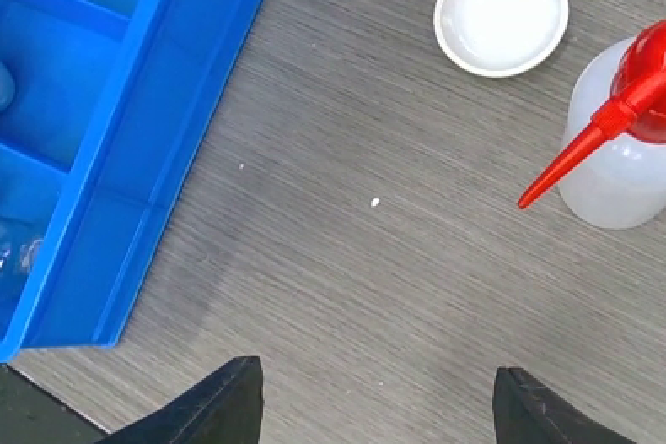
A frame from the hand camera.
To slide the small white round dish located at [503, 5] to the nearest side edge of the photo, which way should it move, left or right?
right

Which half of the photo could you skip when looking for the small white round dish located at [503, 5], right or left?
left

